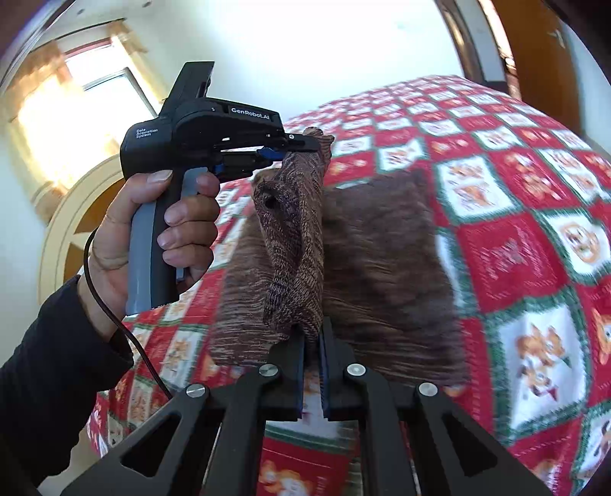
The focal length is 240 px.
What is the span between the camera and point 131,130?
10.3 centimetres

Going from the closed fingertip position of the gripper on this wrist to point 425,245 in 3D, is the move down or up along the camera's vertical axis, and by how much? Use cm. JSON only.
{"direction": "up", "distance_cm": 5.1}

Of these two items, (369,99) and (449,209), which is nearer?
(449,209)

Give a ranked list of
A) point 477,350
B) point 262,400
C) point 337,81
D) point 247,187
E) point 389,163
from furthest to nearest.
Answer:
point 337,81 > point 247,187 > point 389,163 > point 477,350 > point 262,400

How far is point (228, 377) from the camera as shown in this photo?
0.199m

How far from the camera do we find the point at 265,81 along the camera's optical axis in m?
1.663

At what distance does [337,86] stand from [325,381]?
7.336 ft

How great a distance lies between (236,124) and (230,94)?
236.1cm

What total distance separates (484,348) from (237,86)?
2497 millimetres

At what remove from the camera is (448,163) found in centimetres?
26.9

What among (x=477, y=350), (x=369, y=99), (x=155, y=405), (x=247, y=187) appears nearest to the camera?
(x=477, y=350)

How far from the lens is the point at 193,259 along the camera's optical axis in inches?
5.93

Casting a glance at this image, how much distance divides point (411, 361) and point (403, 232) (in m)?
0.123

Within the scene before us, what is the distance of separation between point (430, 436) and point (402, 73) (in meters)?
2.291

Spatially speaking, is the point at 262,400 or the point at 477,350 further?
the point at 477,350

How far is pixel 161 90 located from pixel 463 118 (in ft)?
6.891

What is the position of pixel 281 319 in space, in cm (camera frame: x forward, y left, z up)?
(12.1, 1.4, -3.0)

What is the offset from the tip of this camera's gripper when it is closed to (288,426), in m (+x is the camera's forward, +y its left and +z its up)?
(0.016, 0.016, -0.087)

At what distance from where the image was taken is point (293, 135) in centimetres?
20.3

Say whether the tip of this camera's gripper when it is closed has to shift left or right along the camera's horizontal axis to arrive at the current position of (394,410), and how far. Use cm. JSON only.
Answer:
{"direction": "right", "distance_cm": 2.4}

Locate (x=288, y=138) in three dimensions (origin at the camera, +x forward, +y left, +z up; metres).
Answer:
(0.197, 0.019, 0.116)

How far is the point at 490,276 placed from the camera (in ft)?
0.479

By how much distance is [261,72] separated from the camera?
159.2 centimetres

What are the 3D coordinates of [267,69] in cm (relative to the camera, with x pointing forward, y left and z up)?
(156.6, 36.6, 175.1)

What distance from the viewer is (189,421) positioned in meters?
0.050

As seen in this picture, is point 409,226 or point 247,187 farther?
point 247,187

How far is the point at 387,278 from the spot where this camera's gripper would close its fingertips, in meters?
0.080
